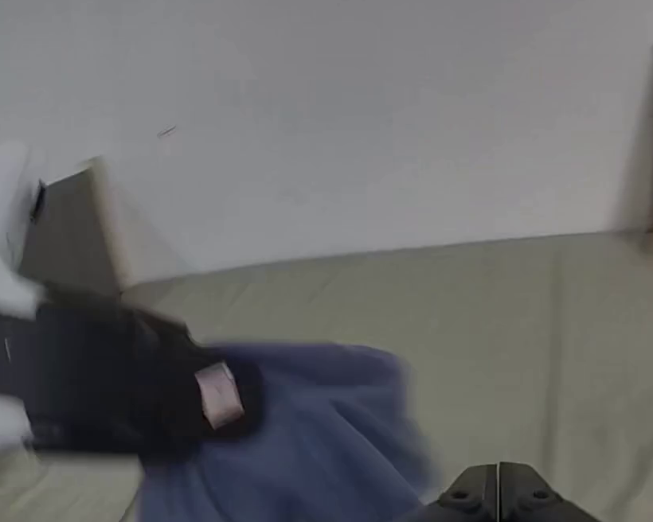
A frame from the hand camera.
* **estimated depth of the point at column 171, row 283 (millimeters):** 1269
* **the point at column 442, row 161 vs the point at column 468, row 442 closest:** point at column 468, row 442
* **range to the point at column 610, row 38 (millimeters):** 825
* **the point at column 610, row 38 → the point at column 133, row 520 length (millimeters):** 1262
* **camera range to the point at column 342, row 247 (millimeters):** 1183
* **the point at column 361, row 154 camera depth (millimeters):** 1085
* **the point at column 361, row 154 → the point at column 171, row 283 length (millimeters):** 634
